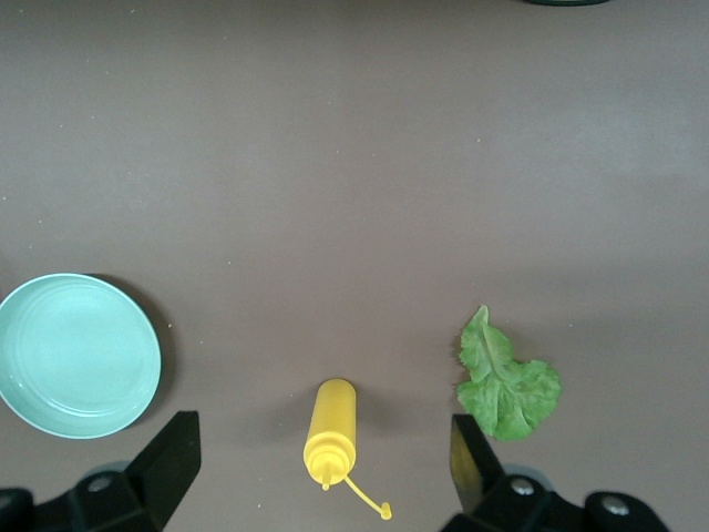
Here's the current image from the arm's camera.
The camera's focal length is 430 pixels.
1. What's the tool-frame vertical offset between the gripper's line and the yellow bottle?
1) down 126 mm
2) up 126 mm
1)
2. Would moving the gripper 800 mm in its pointing direction leave it still before the leaf?
1) Yes
2) No
2)
3. How big is the sideways gap from the hand to the leaf, and which way?
1) right 198 mm
2) left 198 mm
1)
4. Along the approach axis only, how far from the fingertips to the yellow bottle?
1) 304 mm
2) 196 mm
2)
5. Relative to the gripper, how far over to the left or right is the yellow bottle (millimetres)?
left 12 mm
